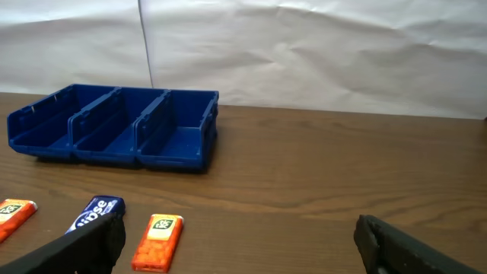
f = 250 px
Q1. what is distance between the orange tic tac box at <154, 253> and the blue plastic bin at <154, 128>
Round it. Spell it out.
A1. eight inches

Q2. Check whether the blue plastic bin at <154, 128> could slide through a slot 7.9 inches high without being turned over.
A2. yes

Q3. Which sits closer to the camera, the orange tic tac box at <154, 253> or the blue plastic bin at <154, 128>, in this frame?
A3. the orange tic tac box

